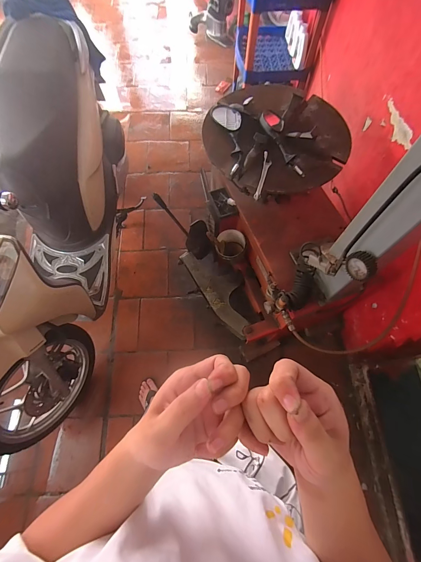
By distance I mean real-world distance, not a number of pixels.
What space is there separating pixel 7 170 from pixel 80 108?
38.2cm

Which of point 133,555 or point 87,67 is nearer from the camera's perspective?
point 133,555

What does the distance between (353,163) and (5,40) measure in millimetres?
1536

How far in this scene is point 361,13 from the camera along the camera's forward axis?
119.9cm

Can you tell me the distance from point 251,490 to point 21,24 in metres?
1.65

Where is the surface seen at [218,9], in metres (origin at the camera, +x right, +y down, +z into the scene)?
(0.016, -0.564, 0.575)

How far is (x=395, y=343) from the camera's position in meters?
1.08

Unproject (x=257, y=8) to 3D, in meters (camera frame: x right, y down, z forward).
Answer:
(0.234, -1.358, 1.376)

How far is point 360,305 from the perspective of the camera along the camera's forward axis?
1316 mm

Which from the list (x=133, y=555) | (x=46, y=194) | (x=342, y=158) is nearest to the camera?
(x=133, y=555)

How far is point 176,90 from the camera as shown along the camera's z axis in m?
2.21

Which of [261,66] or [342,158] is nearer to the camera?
[342,158]

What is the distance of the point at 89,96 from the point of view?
1134mm

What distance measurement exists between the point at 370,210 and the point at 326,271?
0.23 m

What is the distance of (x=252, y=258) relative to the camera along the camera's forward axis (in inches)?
47.25

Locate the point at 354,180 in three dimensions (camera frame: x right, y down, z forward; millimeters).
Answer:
(680, -477, 1306)

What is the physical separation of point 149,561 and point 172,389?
0.454 feet

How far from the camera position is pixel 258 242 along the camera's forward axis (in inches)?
42.18

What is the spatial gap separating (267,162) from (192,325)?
91.4 cm

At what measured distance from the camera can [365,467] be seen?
4.163 ft

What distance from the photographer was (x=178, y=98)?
2190mm

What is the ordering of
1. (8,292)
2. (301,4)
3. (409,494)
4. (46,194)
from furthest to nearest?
(301,4) → (409,494) → (46,194) → (8,292)

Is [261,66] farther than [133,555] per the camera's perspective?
Yes
